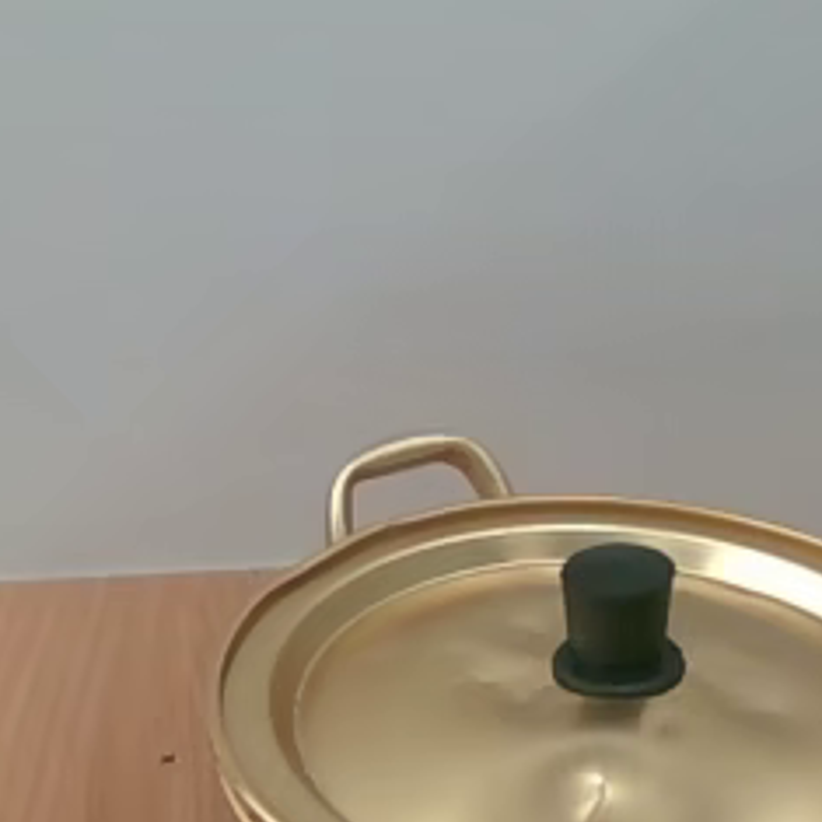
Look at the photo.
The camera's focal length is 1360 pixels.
1. How much jaw opening does the black knob require?
0.020 m
2. Give me the range from the camera to the black knob.
0.272 m
